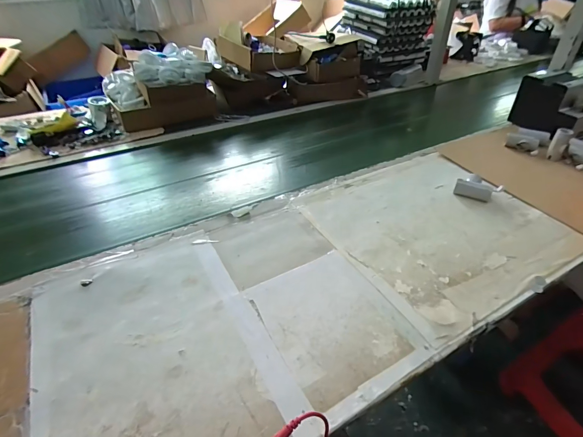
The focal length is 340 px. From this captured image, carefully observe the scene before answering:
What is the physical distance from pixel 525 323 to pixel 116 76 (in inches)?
64.93

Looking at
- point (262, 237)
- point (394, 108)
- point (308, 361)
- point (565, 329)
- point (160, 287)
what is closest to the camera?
point (308, 361)

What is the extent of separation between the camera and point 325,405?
41.6 cm

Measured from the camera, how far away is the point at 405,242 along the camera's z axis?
644mm

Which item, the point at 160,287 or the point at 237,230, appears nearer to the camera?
the point at 160,287

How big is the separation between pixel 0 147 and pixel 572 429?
5.905 feet

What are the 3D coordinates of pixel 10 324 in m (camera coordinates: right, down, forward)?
(-0.416, 0.157, 0.507)

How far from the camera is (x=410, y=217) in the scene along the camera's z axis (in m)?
0.700

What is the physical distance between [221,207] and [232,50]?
2.408 feet

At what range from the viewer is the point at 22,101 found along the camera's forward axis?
7.312 feet

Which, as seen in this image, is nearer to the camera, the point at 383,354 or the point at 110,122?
the point at 383,354

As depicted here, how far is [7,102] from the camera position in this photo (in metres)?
2.061

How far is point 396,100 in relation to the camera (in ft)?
4.691

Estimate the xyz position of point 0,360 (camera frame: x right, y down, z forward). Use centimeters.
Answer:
(-39.8, 19.5, 46.8)

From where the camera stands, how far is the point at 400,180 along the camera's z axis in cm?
80.9

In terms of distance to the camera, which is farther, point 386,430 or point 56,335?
point 386,430

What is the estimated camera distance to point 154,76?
3.339 ft

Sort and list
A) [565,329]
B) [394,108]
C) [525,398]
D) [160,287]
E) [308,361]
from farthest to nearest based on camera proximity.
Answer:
[394,108] > [525,398] > [565,329] > [160,287] > [308,361]

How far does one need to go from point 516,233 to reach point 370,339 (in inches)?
15.67

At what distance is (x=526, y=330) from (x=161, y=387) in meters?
1.231

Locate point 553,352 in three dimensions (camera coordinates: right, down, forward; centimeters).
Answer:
(79.4, 40.6, 103.7)

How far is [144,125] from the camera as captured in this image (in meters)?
1.057

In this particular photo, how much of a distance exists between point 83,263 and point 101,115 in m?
0.628
